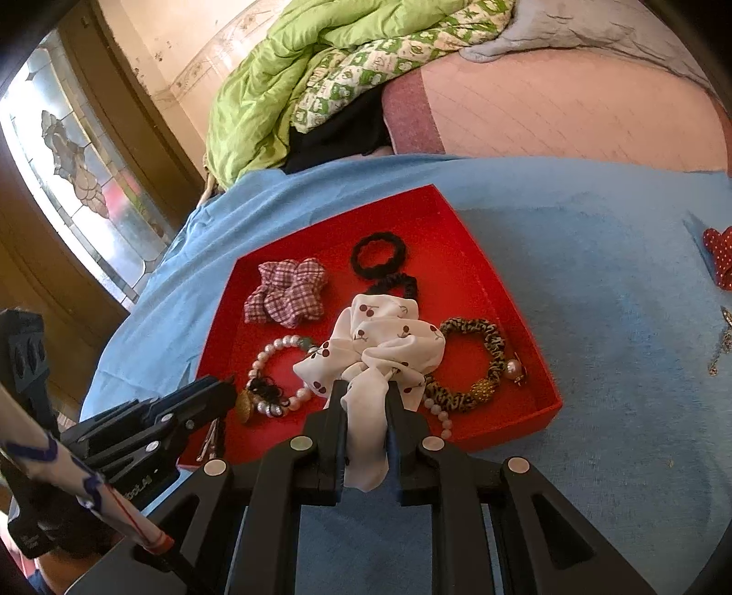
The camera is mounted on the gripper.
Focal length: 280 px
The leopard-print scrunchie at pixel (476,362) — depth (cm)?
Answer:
That's 15.9 centimetres.
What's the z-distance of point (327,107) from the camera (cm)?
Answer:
Somewhere near 42.5 centimetres.
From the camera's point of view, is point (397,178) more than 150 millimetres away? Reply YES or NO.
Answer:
YES
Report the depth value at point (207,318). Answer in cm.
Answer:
Depth: 31.6 centimetres.
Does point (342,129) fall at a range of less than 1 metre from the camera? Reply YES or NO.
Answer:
YES
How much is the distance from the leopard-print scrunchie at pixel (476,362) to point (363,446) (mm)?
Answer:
About 99 millimetres.
